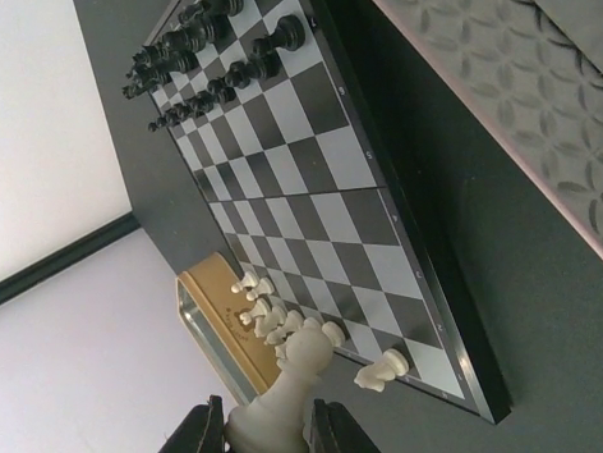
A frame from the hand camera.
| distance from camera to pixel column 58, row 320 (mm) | 883 |
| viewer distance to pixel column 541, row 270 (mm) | 210 |
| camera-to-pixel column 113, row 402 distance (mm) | 825 |
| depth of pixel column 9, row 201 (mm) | 754 |
